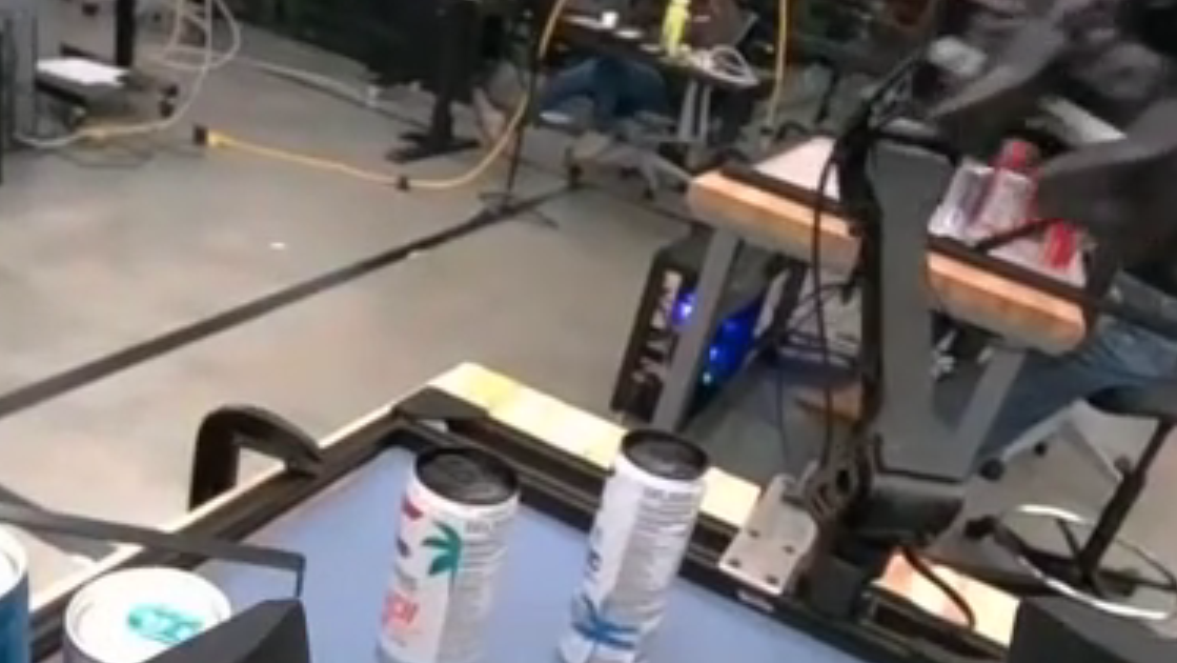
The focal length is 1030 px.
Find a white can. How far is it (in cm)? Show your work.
Location: (654, 494)
Edge pixels: (588, 544), (675, 573)
Span in pixels = sqrt((675 - 588)^2 + (573 - 544)^2) = 92 px
Physical span ≈ 5.5 cm
Depth = focal length * physical span / span in pixels = 1030 * 5.5 / 92 = 61.6 cm
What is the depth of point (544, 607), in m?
0.716
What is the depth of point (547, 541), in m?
0.791
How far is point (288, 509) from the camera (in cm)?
72.8
